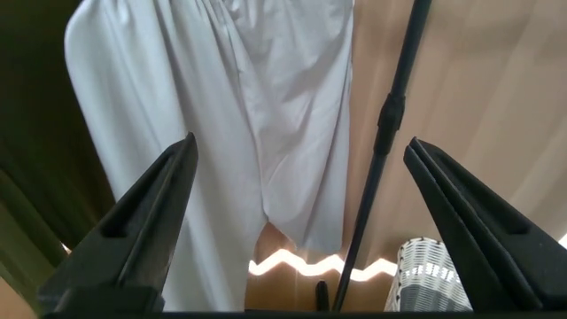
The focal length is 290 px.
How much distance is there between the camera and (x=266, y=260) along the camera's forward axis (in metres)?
1.042

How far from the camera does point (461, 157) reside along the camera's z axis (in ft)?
2.585
